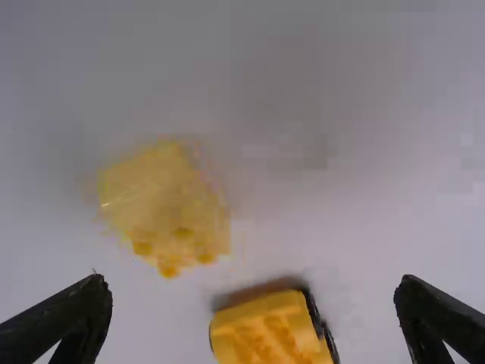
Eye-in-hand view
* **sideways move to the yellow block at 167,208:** 2.9cm left
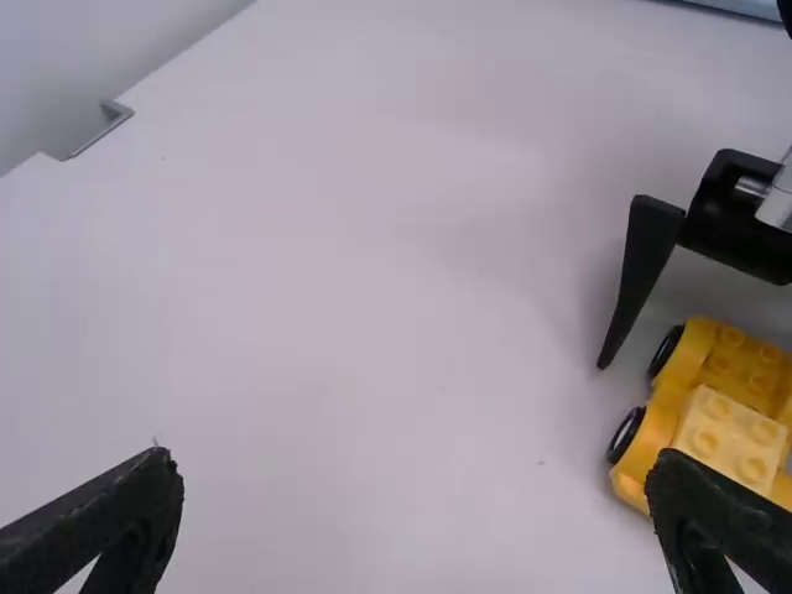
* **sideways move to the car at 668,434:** 9.7cm right
